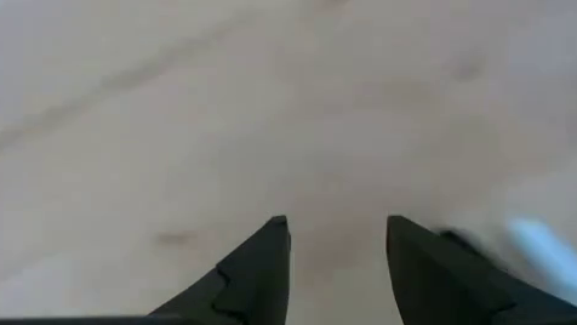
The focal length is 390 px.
Which way is the single white-and-blue marker @ <548, 257> from the fingertips, left or right, and how far? Right: 6.9 centimeters.
Along the viewing direction, how far away is the single white-and-blue marker @ <548, 257>? 12.3 centimeters.
